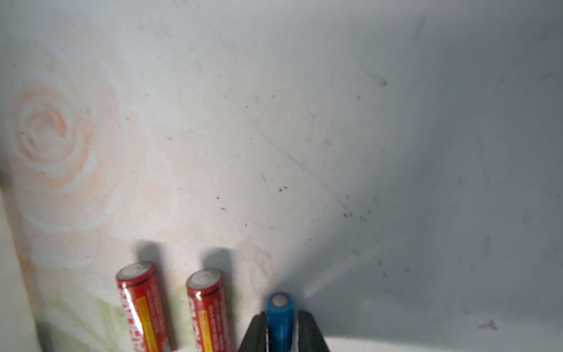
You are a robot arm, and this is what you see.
What distance separates point (356, 130) from the camera? Answer: 0.076 m
For my depth test, please say which of point (163, 316) and point (506, 51) is the farther object. Answer: point (163, 316)
How far is point (341, 194) from me, looking through this camera? Answer: 0.081 m
Is point (489, 136) nearer than 0.11 m to the camera or not? True or false? Answer: true
Tell me how far into the scene point (430, 131) sits, measured from the camera. Answer: 0.074 m
Please tell me the depth of point (441, 343) as seen from the camera. Answer: 0.088 m
